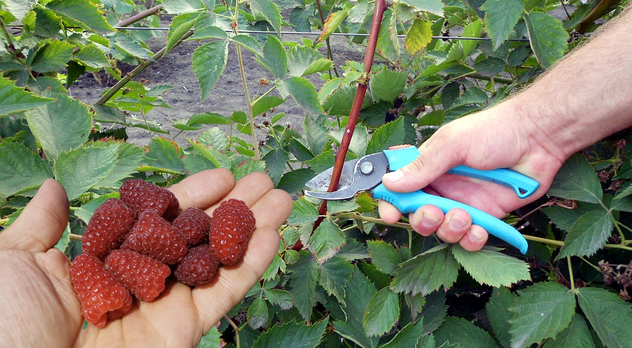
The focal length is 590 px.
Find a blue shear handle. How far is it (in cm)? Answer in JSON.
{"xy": [492, 176], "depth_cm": 49.9}
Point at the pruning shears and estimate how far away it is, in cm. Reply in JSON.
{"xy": [413, 200], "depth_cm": 47.3}
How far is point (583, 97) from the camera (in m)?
0.473
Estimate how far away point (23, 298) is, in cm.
41.8
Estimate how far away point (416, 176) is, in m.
0.467
